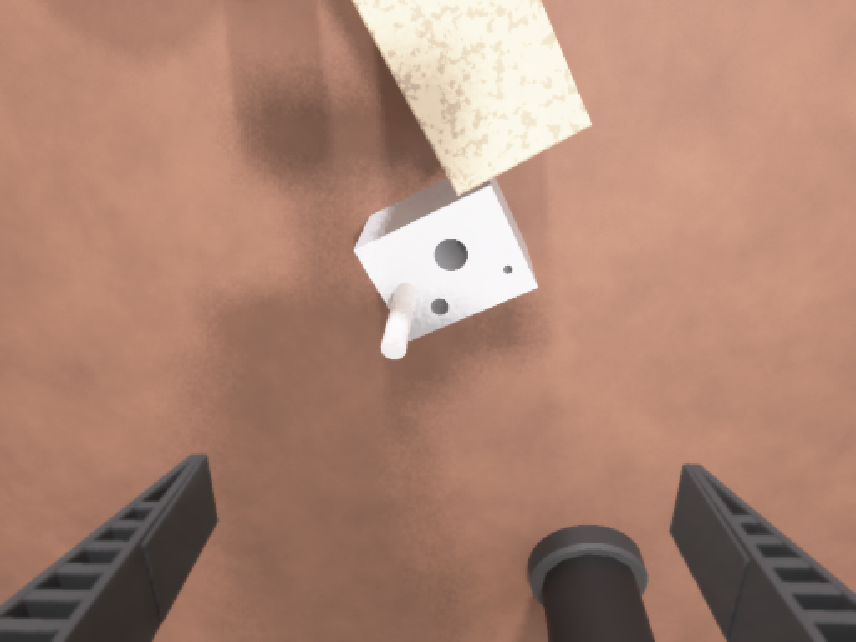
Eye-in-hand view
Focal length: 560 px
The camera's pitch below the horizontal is 61 deg.
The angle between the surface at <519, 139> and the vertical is 90 deg.
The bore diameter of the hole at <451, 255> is 17 mm.
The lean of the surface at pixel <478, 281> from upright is 90 deg.
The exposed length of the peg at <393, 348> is 55 mm.
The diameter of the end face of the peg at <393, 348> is 11 mm.
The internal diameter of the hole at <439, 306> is 9 mm.
